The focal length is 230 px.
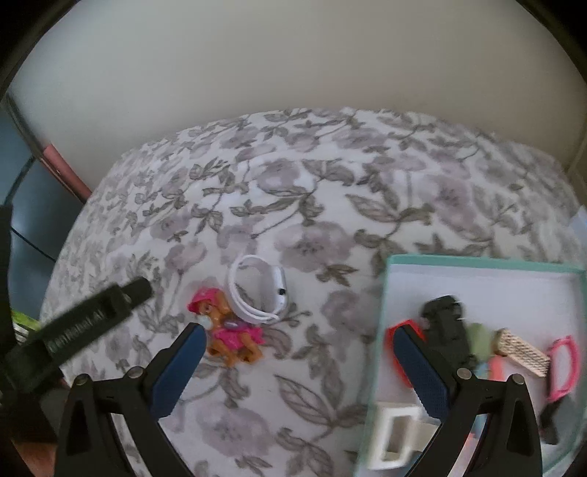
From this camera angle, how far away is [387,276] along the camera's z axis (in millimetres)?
159

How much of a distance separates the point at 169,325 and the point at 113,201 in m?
0.42

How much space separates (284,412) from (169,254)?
23.3cm

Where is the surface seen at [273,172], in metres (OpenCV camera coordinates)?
(-0.031, -0.109, 0.272)

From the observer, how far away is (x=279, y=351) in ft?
0.60

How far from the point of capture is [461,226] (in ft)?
0.63

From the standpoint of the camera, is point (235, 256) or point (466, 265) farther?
point (235, 256)

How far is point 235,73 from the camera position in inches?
13.13

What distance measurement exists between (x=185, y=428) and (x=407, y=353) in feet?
0.73

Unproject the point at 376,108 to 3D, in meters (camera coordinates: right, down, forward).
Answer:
(0.145, -0.276, 0.330)

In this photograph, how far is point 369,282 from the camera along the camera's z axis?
193 millimetres

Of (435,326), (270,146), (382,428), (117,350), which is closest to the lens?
(382,428)

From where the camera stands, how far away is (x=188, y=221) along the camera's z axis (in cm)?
28.2

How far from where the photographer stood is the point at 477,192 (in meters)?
0.19

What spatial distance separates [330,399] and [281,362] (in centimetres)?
5.2

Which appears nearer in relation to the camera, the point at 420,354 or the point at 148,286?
the point at 420,354

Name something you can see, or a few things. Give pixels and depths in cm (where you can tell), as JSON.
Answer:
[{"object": "teal tray", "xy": [383, 330]}, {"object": "pink ring", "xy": [563, 367]}, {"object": "flowered blanket", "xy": [330, 205], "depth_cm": 23.9}]

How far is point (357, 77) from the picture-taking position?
29.2 centimetres
